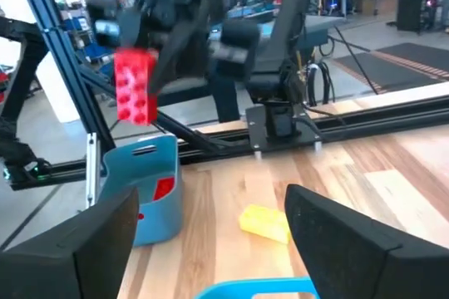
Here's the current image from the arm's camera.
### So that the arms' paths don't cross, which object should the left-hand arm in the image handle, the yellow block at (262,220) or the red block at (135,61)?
the red block

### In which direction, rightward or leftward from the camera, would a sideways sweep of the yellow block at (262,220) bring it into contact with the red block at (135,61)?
leftward

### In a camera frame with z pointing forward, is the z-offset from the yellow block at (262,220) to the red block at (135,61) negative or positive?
negative

